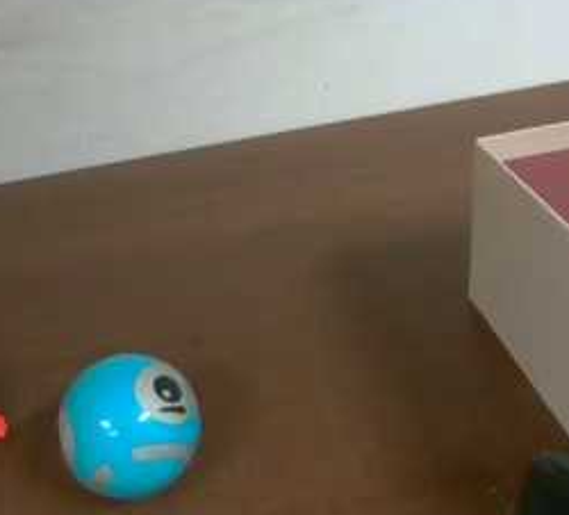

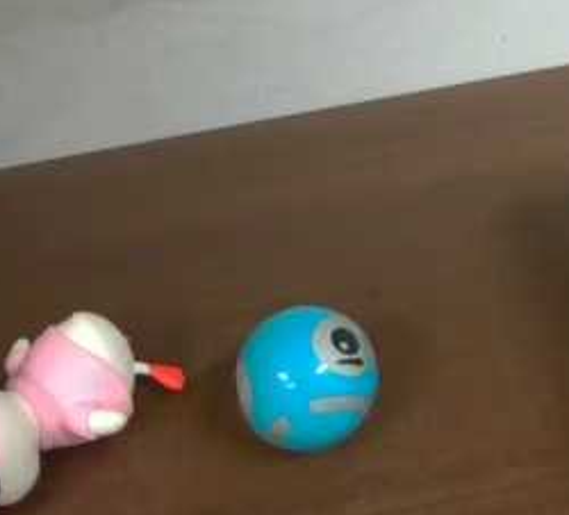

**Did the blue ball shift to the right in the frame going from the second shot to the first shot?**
no

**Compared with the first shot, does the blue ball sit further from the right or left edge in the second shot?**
left

